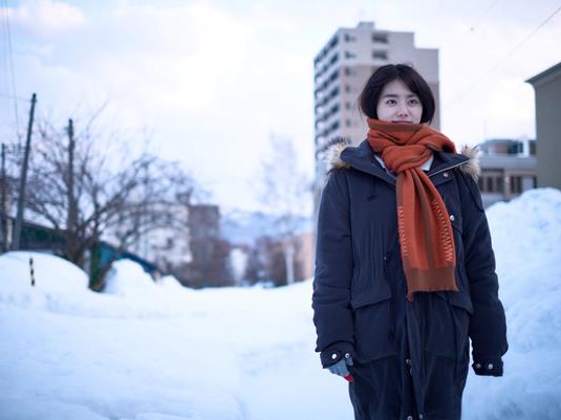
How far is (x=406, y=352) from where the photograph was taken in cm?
180

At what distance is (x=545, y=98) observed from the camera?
6202 mm

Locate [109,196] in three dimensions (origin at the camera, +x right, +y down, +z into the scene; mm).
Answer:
(-6473, -518, 16229)

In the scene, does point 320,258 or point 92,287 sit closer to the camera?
point 320,258

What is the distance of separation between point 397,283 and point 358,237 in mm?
265

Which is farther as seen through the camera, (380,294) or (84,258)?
(84,258)

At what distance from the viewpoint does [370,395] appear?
186 cm

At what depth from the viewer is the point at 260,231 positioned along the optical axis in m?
28.0

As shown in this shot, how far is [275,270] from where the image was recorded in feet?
131

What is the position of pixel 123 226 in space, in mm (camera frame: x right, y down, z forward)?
(-6681, 712, 18199)

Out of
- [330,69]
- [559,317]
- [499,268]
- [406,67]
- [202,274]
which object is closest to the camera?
[406,67]

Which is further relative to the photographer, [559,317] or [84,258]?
[84,258]

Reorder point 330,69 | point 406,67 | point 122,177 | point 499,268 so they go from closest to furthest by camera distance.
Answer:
point 406,67 → point 499,268 → point 122,177 → point 330,69

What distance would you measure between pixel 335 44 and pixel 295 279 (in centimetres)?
2768

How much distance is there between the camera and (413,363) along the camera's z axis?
177 centimetres

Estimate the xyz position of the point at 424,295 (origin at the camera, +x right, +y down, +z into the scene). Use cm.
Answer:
(63, 38, 187)

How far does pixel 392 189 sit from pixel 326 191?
0.31m

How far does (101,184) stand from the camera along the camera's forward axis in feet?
52.1

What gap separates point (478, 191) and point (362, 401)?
3.70 ft

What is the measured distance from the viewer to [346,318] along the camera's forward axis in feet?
6.01

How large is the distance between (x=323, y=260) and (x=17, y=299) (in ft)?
27.4

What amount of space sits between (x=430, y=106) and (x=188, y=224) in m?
18.0

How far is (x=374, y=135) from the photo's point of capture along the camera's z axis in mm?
2161
